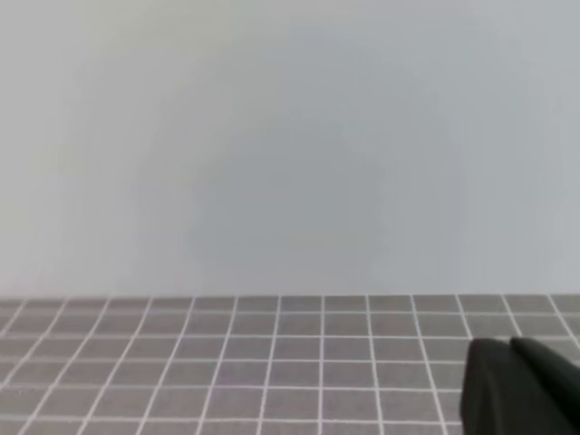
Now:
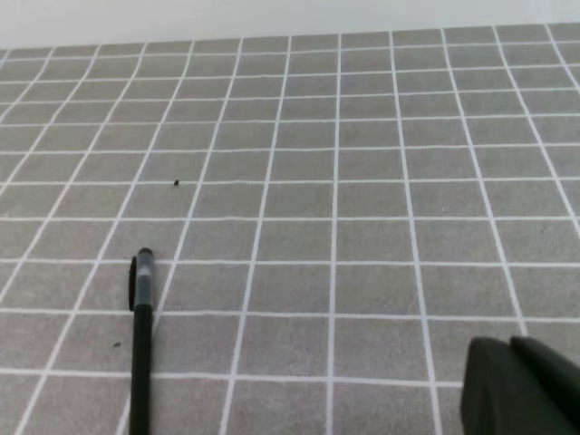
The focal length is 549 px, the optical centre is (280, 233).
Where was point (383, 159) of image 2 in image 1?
out of view
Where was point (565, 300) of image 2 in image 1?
out of view
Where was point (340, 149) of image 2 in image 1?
out of view
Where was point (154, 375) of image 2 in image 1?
out of view
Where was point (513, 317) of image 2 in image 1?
out of view
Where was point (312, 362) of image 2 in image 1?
out of view
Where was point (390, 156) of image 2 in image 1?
out of view
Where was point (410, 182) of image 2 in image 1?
out of view
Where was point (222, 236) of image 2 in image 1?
out of view
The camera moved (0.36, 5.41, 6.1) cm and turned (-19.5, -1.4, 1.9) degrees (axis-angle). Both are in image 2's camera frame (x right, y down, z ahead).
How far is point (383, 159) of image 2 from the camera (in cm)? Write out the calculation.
Match in image 1: out of view, so can't triangulate
Depth ≈ 40.5 cm
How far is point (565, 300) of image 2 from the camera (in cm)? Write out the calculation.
Match in image 1: out of view, so can't triangulate
Depth ≈ 30.8 cm
